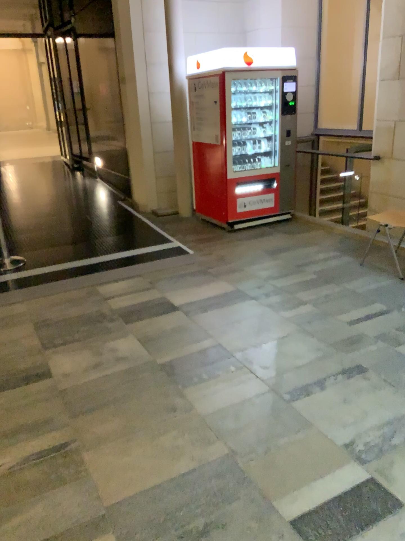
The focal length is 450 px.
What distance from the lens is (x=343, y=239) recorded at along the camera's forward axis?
4.93m

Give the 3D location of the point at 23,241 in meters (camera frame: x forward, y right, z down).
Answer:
(4.94, -1.96, -0.26)

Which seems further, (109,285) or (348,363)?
(109,285)

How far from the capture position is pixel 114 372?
2.78 m

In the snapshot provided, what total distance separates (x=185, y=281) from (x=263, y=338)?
1238 millimetres

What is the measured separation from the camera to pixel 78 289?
13.4 ft

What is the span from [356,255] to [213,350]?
217 centimetres

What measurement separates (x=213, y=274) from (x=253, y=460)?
233 cm

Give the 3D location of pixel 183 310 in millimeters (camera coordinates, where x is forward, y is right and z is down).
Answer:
(3549, -142, 362)

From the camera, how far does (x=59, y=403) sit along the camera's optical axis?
98.3 inches

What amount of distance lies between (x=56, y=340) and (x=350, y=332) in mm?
2047

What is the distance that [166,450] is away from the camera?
212 cm

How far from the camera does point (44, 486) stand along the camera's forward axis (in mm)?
1960

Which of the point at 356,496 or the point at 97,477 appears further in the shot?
the point at 97,477

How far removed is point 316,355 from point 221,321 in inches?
30.8

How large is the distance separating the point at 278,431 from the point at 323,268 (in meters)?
2.28

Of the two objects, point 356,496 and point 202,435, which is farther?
point 202,435

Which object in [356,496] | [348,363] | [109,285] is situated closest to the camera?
[356,496]

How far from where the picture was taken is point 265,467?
6.54 ft

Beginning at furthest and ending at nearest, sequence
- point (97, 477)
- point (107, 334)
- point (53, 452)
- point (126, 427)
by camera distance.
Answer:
point (107, 334) → point (126, 427) → point (53, 452) → point (97, 477)

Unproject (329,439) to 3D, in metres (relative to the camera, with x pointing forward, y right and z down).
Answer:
(2.13, 0.60, 0.83)

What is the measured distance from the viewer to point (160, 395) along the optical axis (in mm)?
2535

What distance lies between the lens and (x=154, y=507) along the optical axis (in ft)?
6.01
